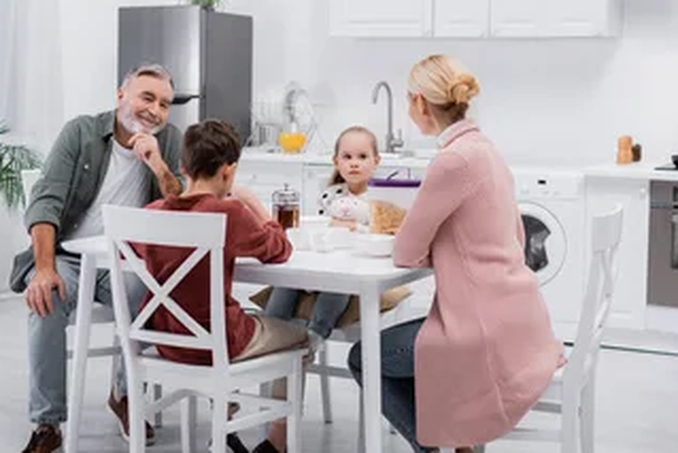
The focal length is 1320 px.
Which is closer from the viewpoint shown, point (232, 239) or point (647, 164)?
point (232, 239)

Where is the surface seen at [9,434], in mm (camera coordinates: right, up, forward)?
(-1043, -659, 4197)

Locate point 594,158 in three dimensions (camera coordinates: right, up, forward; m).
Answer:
(1.21, 0.32, 6.34)

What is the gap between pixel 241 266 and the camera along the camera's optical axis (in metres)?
3.39

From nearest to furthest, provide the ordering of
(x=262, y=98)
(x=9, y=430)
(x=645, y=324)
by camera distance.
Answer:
(x=9, y=430) < (x=645, y=324) < (x=262, y=98)

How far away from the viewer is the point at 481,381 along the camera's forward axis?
3259 millimetres

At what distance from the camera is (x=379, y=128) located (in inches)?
268

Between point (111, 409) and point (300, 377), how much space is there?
3.22ft

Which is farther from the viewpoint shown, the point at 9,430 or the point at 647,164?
the point at 647,164

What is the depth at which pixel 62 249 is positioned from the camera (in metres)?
4.05

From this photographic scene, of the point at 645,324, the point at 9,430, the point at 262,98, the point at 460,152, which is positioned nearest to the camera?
the point at 460,152

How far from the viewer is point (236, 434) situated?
4.06 metres

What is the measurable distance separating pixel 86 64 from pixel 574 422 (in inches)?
172

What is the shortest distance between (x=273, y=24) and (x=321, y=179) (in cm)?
119

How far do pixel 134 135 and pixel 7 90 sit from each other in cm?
274

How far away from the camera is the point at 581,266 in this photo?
5770mm

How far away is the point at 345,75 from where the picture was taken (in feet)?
22.8

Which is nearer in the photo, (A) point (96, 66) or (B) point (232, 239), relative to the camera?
(B) point (232, 239)

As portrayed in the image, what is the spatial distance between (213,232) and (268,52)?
408 centimetres

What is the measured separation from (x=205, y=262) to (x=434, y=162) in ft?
2.03

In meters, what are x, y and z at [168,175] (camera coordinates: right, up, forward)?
(-0.52, 0.16, 4.02)

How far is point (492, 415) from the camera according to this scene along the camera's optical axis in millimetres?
3267

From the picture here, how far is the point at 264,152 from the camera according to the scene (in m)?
6.66
